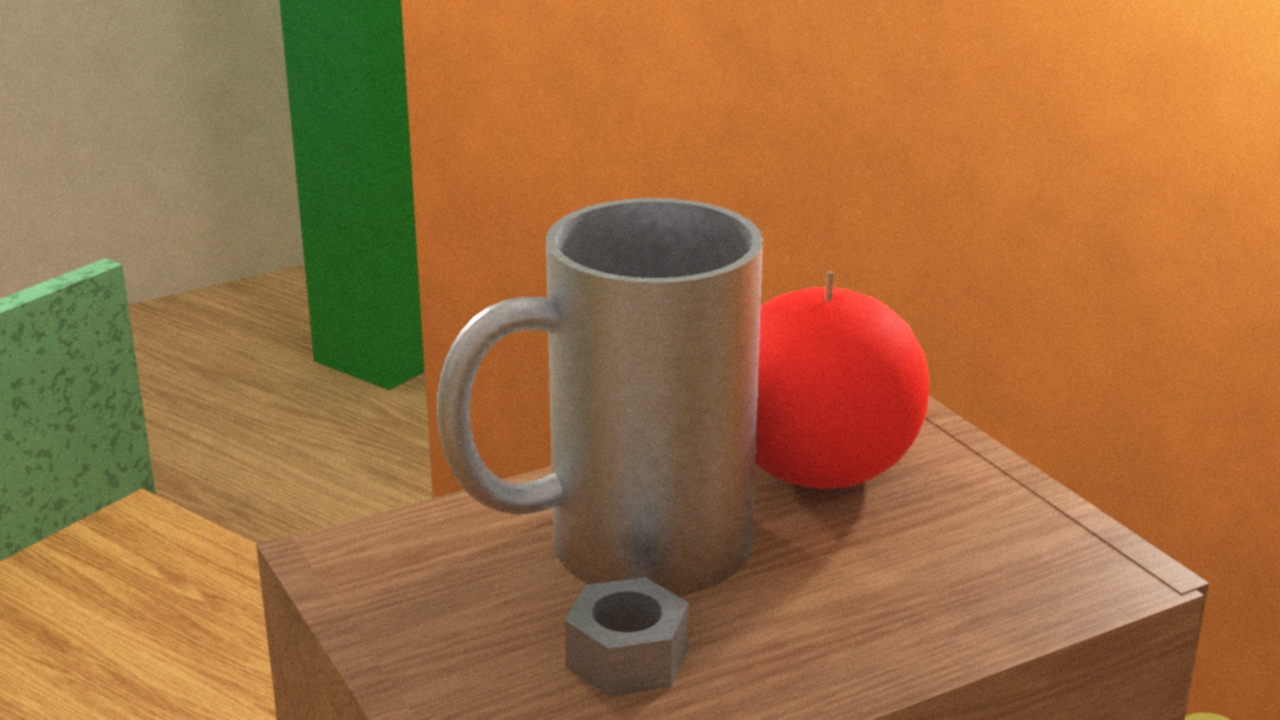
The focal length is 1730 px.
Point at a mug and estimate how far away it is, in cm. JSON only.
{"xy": [634, 392], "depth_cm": 50.4}
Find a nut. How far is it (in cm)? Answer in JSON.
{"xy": [626, 652], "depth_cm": 48.6}
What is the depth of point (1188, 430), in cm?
117.9
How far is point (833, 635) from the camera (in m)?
0.518
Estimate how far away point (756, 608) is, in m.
0.531
